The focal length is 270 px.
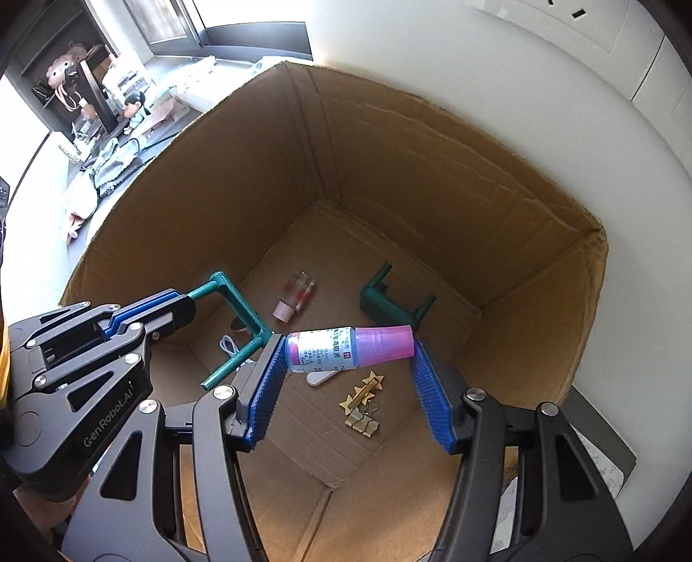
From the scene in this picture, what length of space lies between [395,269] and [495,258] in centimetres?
13.0

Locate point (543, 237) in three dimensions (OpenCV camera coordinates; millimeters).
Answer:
(129, -28, 133)

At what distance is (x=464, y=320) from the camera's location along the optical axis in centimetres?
27.7

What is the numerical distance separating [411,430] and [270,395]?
0.584ft

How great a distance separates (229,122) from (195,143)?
3.3 cm

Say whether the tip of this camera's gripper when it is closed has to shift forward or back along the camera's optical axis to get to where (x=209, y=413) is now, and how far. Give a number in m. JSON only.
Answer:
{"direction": "back", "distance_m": 0.067}

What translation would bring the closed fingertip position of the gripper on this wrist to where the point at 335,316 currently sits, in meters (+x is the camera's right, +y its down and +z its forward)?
(-0.007, 0.003, 0.168)

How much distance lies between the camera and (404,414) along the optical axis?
10.08 inches

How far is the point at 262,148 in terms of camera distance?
0.734 feet

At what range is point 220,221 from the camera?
9.43 inches

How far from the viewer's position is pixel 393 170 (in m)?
0.197

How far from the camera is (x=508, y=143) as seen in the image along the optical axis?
110mm

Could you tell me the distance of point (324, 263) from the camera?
1.042ft

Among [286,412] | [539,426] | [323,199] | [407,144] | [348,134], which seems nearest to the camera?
[539,426]

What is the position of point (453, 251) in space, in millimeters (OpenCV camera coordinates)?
(103, -28, 230)

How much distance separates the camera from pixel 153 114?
536 millimetres

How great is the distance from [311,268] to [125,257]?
0.681 feet

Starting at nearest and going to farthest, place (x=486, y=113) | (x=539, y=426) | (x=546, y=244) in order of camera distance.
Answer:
(x=539, y=426)
(x=486, y=113)
(x=546, y=244)

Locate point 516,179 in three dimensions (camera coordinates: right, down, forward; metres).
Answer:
(0.100, -0.058, 0.120)

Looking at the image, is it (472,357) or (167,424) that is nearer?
(167,424)

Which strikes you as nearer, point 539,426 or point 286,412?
point 539,426

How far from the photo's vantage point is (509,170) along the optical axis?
0.119 metres

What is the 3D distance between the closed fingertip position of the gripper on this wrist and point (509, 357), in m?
0.104

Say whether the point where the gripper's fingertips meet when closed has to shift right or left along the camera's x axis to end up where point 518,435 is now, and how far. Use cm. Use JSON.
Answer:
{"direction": "right", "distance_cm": 5.3}

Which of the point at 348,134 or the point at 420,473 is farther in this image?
the point at 348,134

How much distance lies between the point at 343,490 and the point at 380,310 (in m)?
0.193

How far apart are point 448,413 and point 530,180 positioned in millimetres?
128
